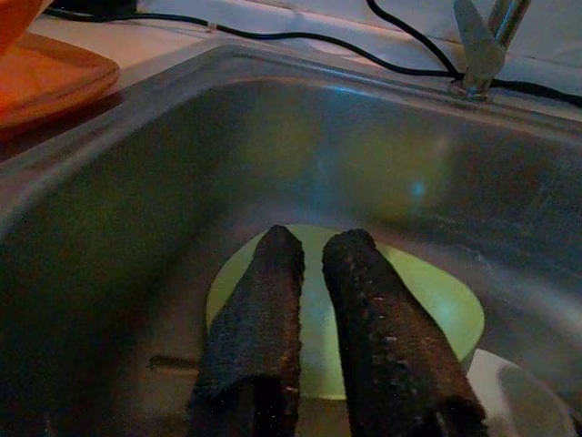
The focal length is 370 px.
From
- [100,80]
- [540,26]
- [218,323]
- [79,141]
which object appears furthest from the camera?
[540,26]

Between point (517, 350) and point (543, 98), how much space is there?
0.853ft

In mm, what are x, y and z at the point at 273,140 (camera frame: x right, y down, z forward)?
(-15, -70, 348)

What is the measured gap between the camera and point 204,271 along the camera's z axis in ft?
1.066

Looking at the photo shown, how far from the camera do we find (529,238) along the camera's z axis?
0.368 meters

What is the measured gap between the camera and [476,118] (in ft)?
1.083

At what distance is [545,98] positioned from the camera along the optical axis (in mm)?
379

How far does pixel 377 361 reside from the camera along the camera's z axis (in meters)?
0.061

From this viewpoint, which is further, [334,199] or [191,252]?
[334,199]

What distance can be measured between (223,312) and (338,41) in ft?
1.298

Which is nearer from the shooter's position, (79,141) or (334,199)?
(79,141)

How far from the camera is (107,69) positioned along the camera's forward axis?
23.5cm

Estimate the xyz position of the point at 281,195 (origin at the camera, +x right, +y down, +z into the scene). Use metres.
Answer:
(-0.008, -0.020, 0.382)

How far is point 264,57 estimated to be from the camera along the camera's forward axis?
0.360 m

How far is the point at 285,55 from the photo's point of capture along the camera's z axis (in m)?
0.373

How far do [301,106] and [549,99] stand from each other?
0.267 m

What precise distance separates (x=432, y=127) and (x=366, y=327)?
31.8 cm

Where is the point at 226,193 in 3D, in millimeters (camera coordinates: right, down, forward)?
(-61, -20, 352)

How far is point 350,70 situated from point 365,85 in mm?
29

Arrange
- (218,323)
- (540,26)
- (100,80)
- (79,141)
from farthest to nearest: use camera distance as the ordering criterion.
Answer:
(540,26) → (100,80) → (79,141) → (218,323)

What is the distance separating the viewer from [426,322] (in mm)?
65

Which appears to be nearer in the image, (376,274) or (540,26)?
(376,274)

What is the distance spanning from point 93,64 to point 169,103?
5.6 centimetres
